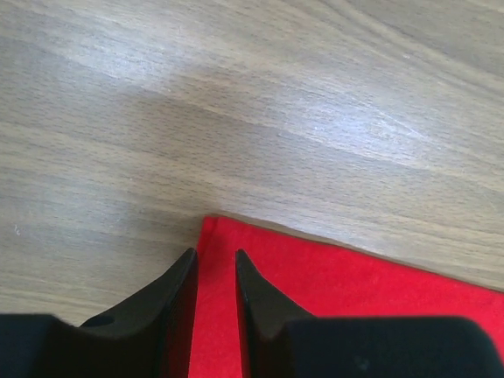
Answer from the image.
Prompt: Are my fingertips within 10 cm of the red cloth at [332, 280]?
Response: Yes

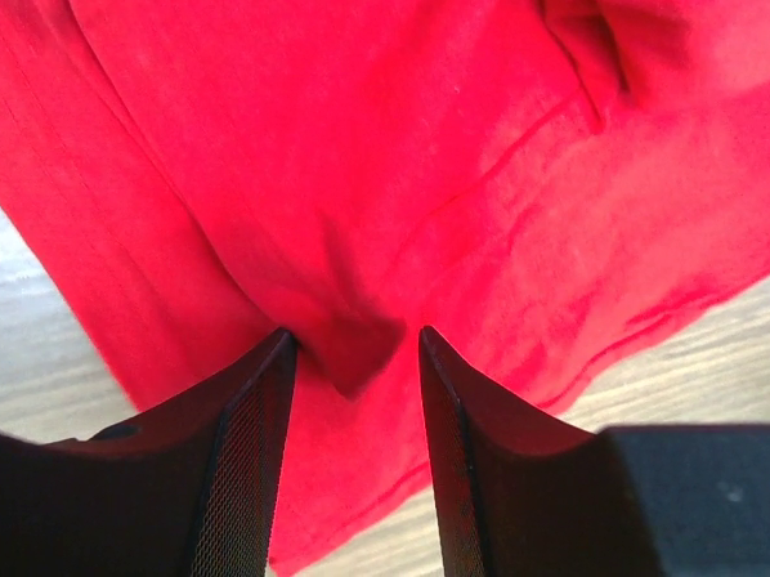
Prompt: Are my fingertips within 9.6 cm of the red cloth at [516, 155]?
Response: Yes

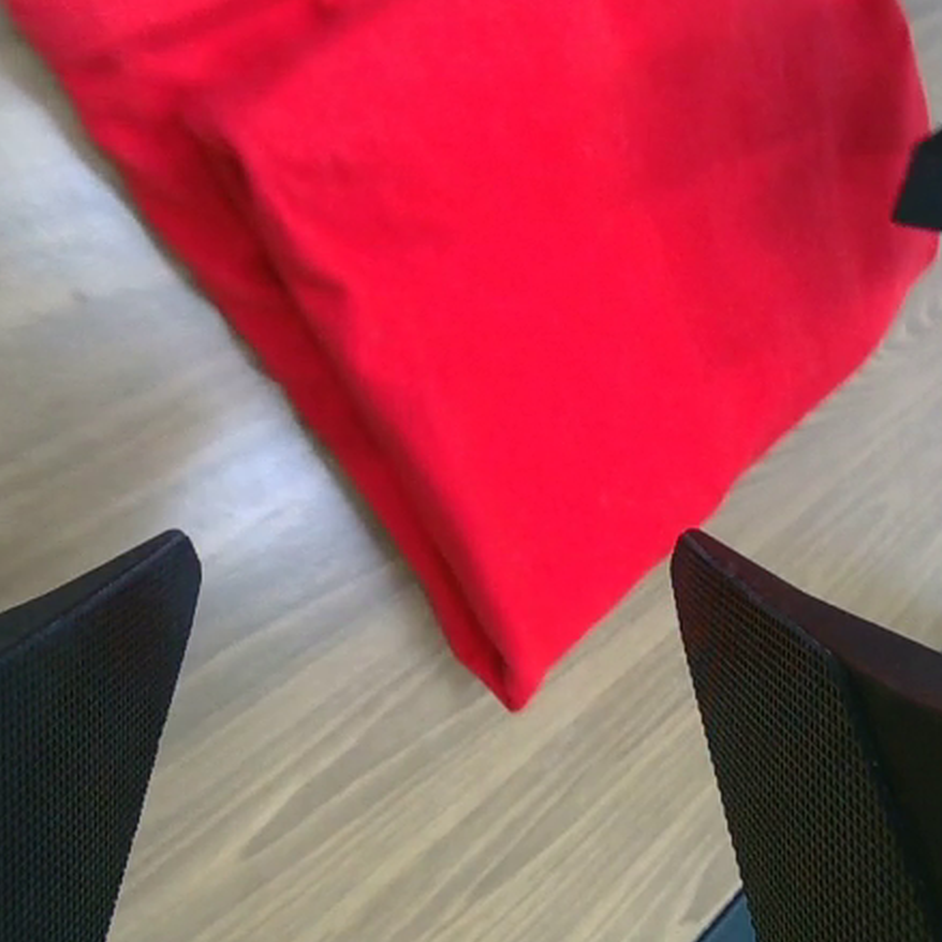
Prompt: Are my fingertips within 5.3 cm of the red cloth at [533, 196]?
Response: No

